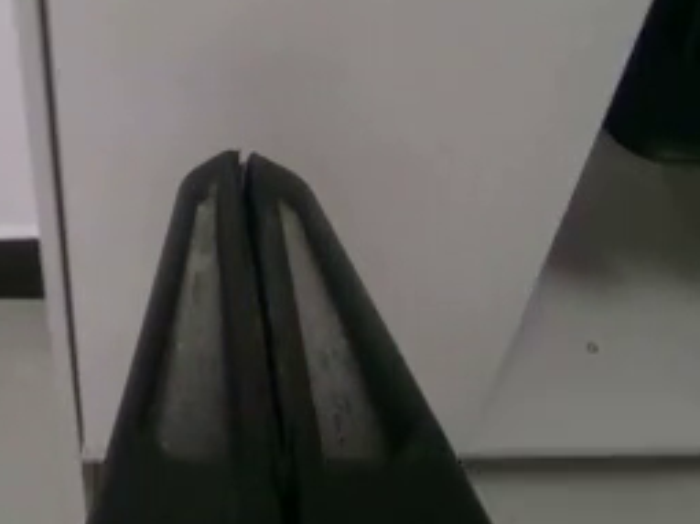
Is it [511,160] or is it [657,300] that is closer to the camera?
[511,160]

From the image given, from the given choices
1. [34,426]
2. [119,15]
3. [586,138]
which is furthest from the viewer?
[34,426]

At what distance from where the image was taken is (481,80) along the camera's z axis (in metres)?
0.421

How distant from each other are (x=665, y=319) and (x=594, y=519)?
17.4 cm

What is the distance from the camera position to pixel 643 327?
75.3 centimetres

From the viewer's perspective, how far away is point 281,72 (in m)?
0.393

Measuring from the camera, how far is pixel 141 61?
0.372 meters

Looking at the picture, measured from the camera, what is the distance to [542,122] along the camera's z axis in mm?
447

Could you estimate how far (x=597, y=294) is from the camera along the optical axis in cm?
76.9

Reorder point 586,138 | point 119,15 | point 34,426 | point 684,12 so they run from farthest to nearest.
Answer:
point 34,426
point 684,12
point 586,138
point 119,15

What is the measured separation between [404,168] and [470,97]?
4.7 cm

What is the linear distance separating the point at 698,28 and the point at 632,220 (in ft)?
0.845

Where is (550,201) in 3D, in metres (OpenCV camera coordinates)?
(0.098, -0.031, 0.486)

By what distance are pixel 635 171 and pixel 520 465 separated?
0.923 feet

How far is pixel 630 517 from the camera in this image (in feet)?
2.630

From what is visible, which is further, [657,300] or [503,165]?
[657,300]

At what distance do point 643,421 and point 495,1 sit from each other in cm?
40.2

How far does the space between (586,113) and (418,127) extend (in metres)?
0.079

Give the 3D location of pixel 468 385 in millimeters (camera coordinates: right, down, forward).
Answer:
(70, 77, 592)

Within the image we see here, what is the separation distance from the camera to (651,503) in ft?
2.664

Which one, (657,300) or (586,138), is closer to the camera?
(586,138)

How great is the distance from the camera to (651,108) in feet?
1.766

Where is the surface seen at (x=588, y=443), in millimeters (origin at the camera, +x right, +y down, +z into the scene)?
(160, 125, 677)
